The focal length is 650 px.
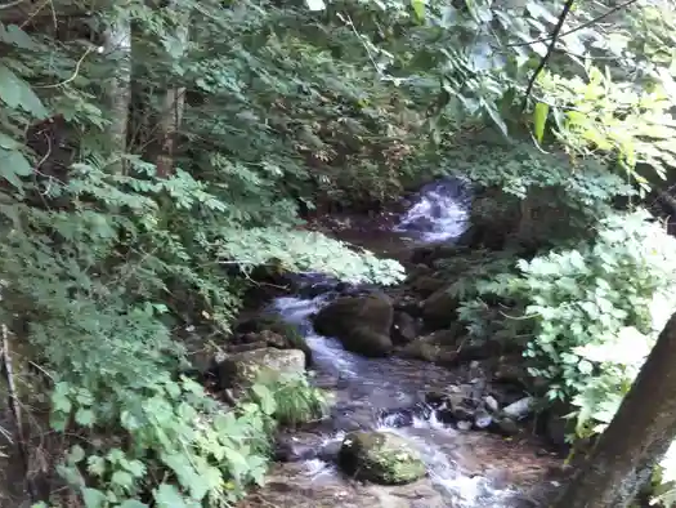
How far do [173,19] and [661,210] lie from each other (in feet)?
20.7

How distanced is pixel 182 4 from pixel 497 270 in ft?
14.8

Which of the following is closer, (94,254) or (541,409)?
(94,254)

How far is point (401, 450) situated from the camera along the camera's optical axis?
189 inches

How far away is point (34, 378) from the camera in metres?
3.24

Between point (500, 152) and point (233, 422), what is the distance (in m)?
3.55

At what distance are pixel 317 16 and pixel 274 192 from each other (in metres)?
2.69

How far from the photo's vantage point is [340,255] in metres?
4.50

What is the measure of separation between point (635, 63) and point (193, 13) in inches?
97.0

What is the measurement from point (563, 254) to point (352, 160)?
176 inches

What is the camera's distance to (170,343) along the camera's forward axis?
4037mm

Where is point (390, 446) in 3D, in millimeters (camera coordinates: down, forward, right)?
(1420, 4808, 391)

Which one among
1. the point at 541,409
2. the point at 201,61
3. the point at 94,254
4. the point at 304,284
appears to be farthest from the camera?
the point at 304,284

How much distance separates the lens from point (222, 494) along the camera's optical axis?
152 inches

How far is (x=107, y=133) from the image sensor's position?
3.71 metres

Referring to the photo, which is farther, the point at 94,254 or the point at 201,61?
the point at 201,61

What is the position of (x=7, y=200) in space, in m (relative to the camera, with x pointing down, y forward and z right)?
(-0.20, 2.44, -1.21)

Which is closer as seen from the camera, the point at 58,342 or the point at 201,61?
the point at 58,342

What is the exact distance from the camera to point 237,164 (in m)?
4.73

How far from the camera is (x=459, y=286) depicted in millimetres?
6889

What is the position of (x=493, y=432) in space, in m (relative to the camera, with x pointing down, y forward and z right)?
(1.52, 5.53, 1.33)

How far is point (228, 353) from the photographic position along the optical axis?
18.6 ft

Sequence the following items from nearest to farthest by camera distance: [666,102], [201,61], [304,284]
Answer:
[666,102], [201,61], [304,284]
